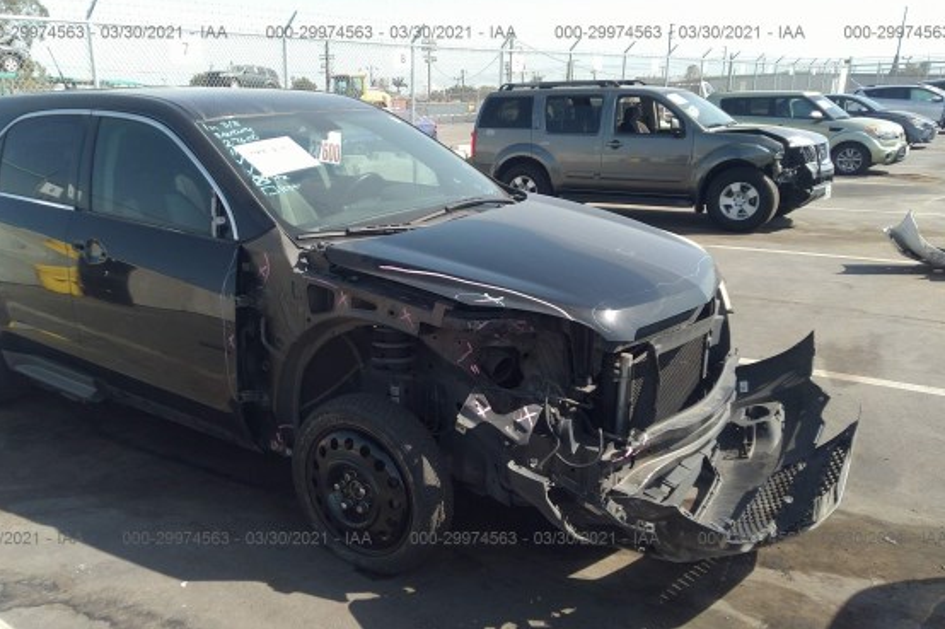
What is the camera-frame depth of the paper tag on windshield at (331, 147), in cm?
409.8
